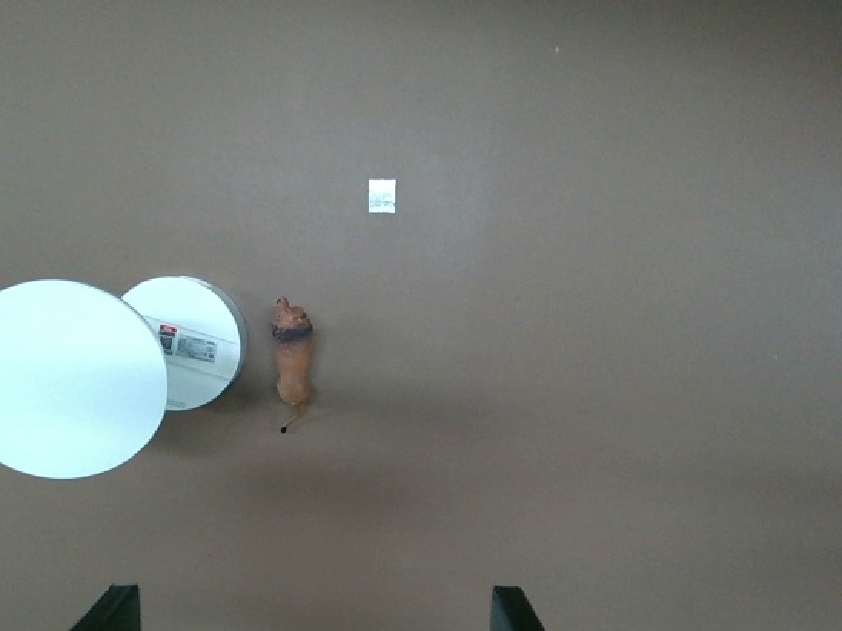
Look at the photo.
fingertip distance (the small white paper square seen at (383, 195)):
43 cm
